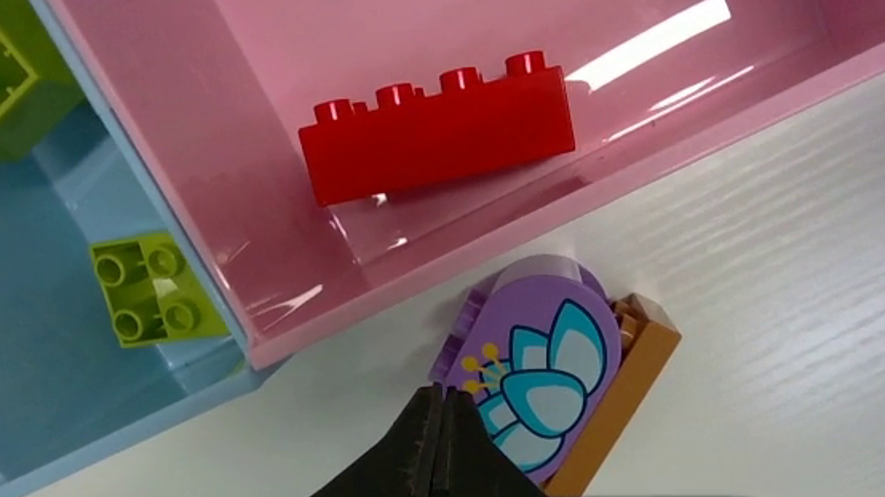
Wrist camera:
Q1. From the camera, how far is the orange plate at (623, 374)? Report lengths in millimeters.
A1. 160 mm

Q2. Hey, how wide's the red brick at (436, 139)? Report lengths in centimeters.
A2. 2.1 cm

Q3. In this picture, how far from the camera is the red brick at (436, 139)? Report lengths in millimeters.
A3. 145 mm

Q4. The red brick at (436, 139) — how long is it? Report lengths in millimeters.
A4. 63 mm

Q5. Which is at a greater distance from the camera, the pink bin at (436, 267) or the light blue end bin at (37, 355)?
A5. the light blue end bin

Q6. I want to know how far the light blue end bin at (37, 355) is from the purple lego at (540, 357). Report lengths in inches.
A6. 5.1 in

